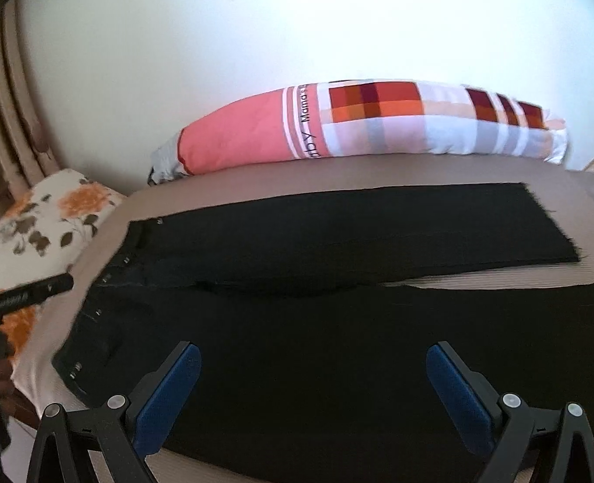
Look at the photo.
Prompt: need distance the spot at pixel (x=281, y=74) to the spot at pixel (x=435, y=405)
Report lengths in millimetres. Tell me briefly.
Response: Around 625 mm.

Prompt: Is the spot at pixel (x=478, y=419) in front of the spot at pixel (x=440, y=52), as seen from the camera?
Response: Yes.

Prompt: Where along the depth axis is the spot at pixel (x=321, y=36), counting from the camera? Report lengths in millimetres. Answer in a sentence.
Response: That's 439 mm.

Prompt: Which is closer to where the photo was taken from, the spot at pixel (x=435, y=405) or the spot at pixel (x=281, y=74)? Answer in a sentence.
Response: The spot at pixel (x=435, y=405) is in front.

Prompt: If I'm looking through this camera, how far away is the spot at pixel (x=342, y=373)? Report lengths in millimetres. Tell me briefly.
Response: Looks like 195 mm.

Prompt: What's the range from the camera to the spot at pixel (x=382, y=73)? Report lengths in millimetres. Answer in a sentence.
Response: It's about 457 mm away.

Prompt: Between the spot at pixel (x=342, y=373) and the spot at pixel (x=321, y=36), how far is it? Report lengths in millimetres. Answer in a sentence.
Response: That's roughly 587 mm.

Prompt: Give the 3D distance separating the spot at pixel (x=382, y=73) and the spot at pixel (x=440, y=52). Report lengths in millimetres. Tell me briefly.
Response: About 136 mm.

